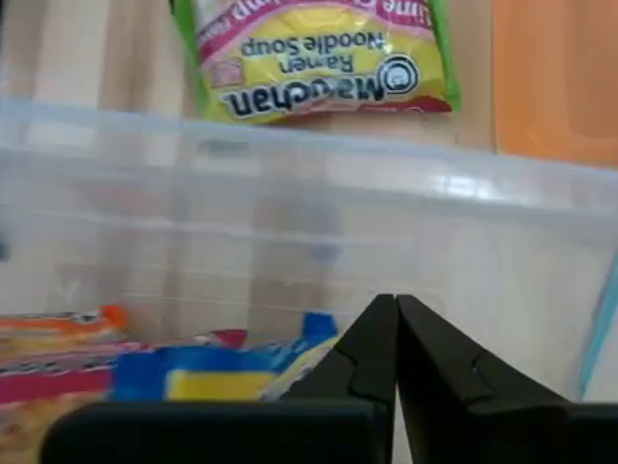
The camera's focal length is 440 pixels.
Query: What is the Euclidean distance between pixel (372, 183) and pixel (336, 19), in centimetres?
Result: About 8.4cm, straight-line.
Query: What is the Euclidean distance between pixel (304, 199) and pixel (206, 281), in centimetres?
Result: About 6.8cm, straight-line.
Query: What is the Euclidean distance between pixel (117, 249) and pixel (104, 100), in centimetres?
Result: About 8.3cm, straight-line.
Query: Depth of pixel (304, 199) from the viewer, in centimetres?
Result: Depth: 24.1cm.
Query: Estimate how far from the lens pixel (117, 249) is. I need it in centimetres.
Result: I'd estimate 24.0cm.
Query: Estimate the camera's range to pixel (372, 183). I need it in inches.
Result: Pixel (372, 183) sits about 9.5in away.
